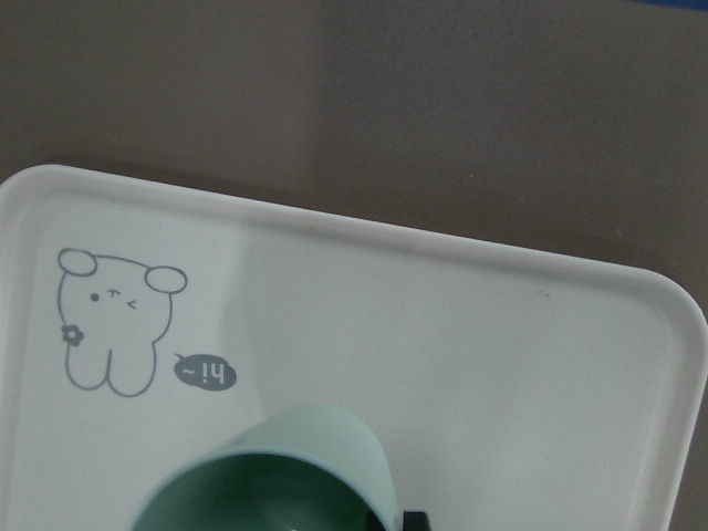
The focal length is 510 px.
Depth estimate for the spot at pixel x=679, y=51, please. 20.6 centimetres
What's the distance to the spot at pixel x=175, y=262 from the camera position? 22.5 centimetres
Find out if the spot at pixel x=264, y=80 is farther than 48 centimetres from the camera No
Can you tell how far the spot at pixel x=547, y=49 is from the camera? 20.9 centimetres
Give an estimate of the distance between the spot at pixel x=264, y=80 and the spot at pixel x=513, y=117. 10.6 centimetres
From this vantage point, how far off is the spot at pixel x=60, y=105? 22.5 centimetres
